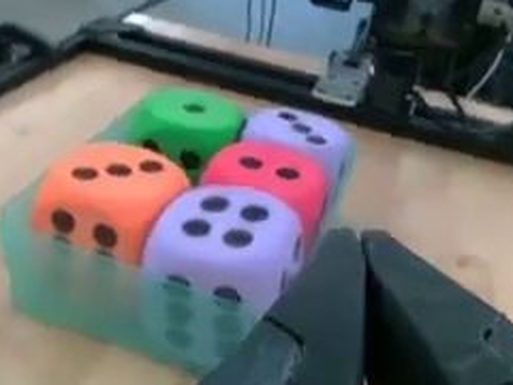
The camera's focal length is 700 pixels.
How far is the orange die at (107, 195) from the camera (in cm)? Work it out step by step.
True size: about 7.5 cm
Edge pixels: (45, 173), (159, 215)
Apparent size = sqrt((159 - 45)^2 + (215 - 173)^2) = 121 px
Distance = focal length * true size / apparent size = 700 * 7.5 / 121 = 43.4 cm
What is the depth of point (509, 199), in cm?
68.8
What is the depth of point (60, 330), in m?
0.422
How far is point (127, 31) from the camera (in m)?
0.877
